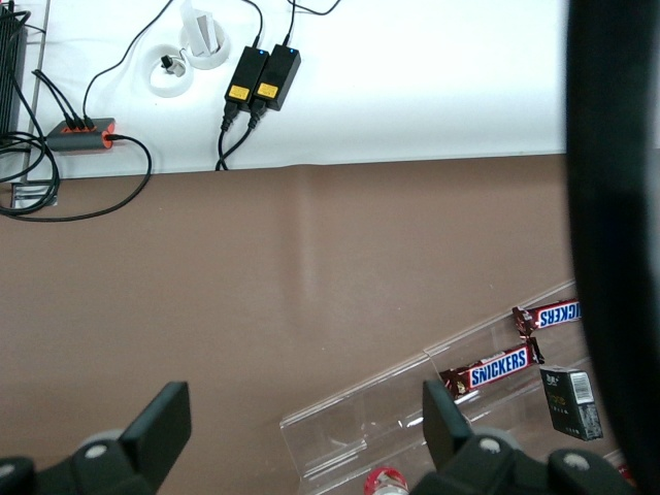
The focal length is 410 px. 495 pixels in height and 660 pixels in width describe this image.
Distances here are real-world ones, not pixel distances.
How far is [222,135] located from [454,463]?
2.068ft

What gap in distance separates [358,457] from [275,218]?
350 millimetres

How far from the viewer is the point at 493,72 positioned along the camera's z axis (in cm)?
68.0

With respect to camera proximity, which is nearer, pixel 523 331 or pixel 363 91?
pixel 523 331

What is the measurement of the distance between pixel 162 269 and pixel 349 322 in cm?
28.3

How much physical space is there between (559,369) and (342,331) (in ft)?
0.872

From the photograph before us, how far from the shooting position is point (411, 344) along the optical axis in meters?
0.570

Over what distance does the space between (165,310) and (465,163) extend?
20.17 inches

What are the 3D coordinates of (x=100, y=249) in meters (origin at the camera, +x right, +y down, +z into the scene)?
(-0.351, 0.007, 0.613)

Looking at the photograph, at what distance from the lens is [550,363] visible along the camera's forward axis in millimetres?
531

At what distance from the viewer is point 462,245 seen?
612mm

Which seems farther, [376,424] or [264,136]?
[264,136]

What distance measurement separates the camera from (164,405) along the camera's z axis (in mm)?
120

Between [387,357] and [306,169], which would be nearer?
[387,357]

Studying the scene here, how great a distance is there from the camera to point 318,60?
68.9 centimetres

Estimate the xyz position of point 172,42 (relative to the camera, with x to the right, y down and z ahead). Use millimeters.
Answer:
(-273, -337, 688)

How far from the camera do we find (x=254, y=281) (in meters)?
0.594

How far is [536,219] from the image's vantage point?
621 mm

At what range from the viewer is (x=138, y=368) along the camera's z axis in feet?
1.850

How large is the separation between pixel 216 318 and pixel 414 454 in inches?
12.58

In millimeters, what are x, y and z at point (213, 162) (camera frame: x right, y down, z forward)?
(-196, -132, 656)
